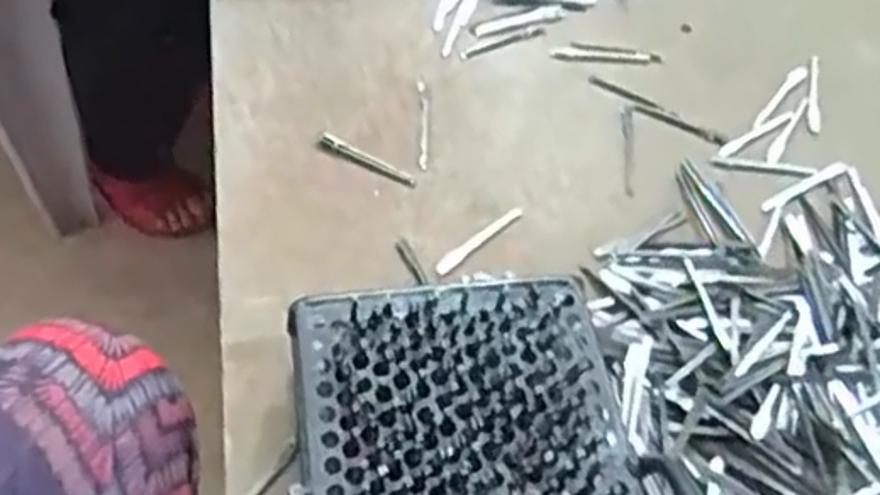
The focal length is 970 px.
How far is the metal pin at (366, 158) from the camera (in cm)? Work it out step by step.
Edges: (319, 138), (415, 186)
Physical size ≈ 6.6 cm
Apparent size = √((415 − 319)² + (186 − 138)²) = 107 px
Depth = focal length × physical size / apparent size = 970 × 6.6 / 107 = 59.8 cm
